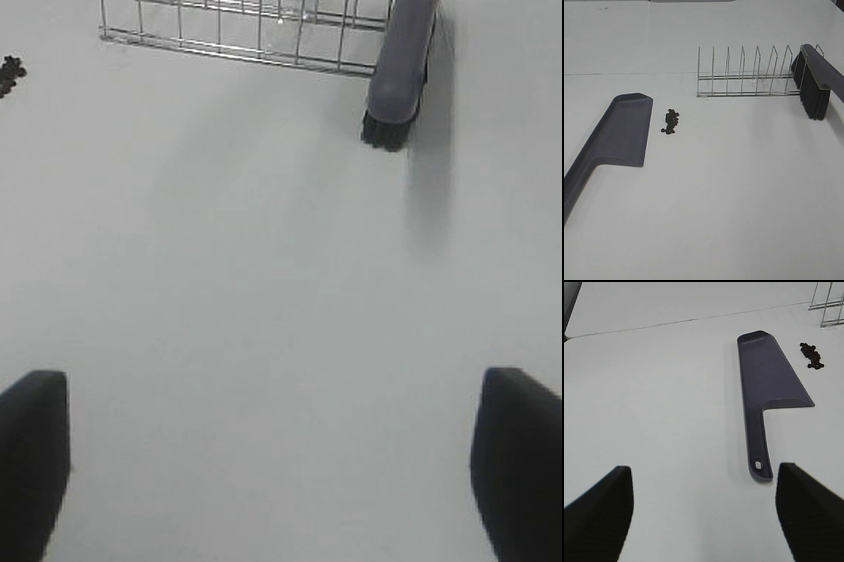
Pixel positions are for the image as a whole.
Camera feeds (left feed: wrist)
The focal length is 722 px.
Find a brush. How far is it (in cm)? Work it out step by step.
Pixel: (404, 31)
Endpoints: (385, 36), (427, 46)
Size in the image = sqrt((427 - 385)^2 + (46 - 36)^2) = 43 px
Actual size: about 3.0 cm
Distance = focal length * actual size / size in the image = 722 * 3.0 / 43 = 50.4 cm
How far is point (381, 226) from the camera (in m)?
0.500
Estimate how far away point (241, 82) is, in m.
0.620
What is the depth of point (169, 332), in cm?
43.3
